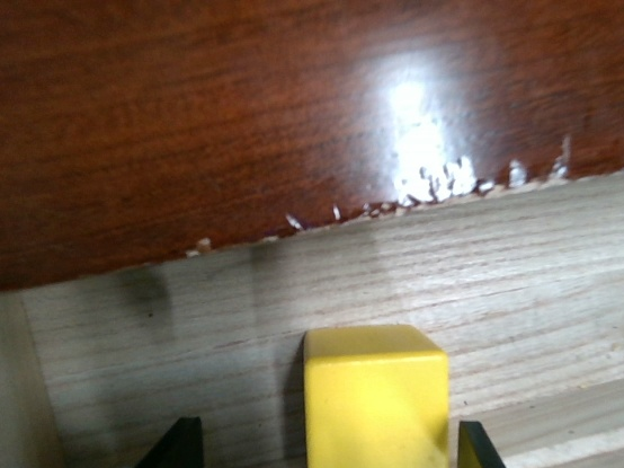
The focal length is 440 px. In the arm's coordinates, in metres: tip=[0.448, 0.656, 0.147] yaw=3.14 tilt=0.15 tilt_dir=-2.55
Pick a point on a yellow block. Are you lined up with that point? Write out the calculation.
Yellow block: pixel (376, 408)
Spot straight below the gripper: (334, 431)
Offset right in the image ~ 0.013 m
Offset up in the image ~ 0.014 m
Image right, in the arm's axes = (cos(yaw), sin(yaw)) = (cos(3.14), sin(3.14)) = (-1.000, 0.002)
Image up, in the arm's axes = (-sin(yaw), cos(yaw)) = (-0.002, -1.000)
Move = offset right * image right + offset up * image up = 0.013 * (-1.000, 0.002) + 0.014 * (-0.002, -1.000) = (-0.013, -0.014) m
Goal = tip + move = (0.448, 0.656) + (-0.013, -0.014) = (0.435, 0.642) m
Length of the move = sqrt((-0.013)**2 + (-0.014)**2) = 0.019 m
Lined up (within 0.02 m)? 0.019 < 0.02, so yes
